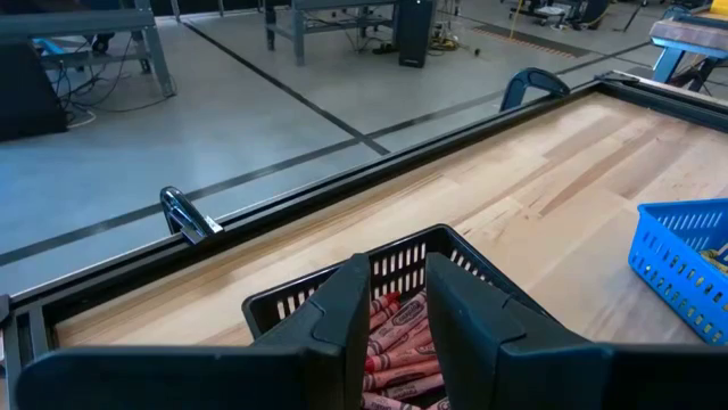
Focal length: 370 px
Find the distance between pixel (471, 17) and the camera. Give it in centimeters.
519.0 cm.
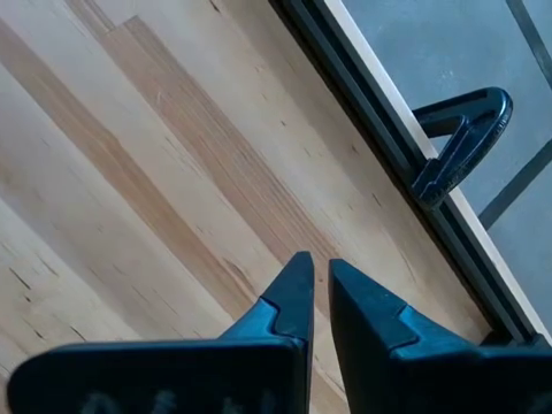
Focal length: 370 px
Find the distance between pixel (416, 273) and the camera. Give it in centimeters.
26.8 cm.
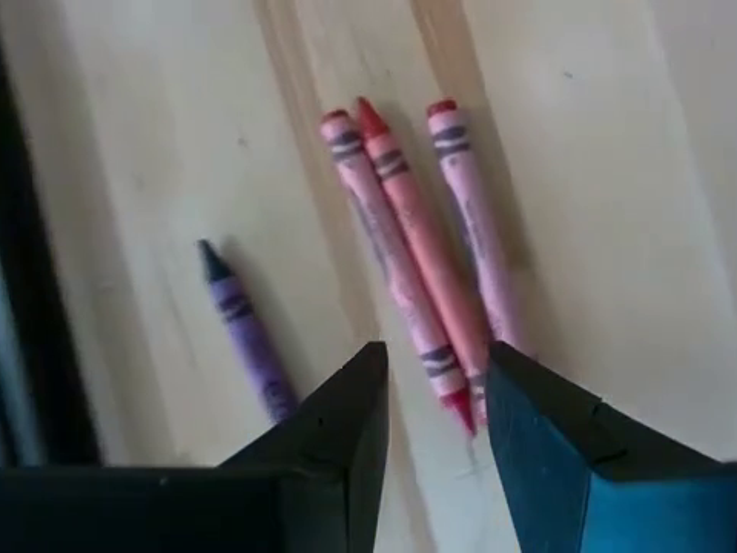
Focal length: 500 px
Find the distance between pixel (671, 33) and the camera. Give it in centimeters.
11.5 cm.
